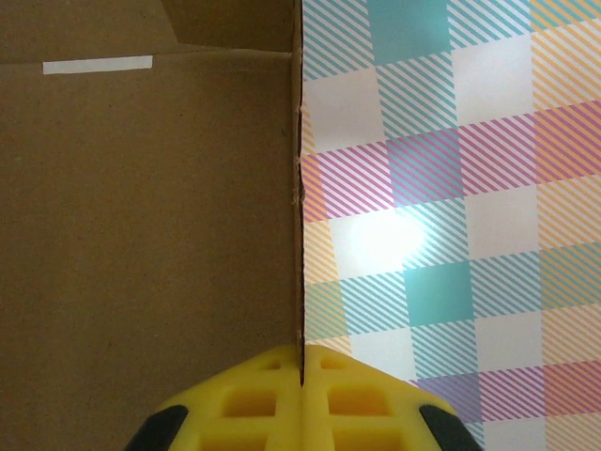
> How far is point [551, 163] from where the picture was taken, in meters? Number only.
0.449
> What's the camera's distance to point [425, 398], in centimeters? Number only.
6.5
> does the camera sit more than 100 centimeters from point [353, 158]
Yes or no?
No
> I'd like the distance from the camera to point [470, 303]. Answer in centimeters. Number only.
50.8
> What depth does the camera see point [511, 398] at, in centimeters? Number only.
54.3
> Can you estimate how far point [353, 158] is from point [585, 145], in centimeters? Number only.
27.8
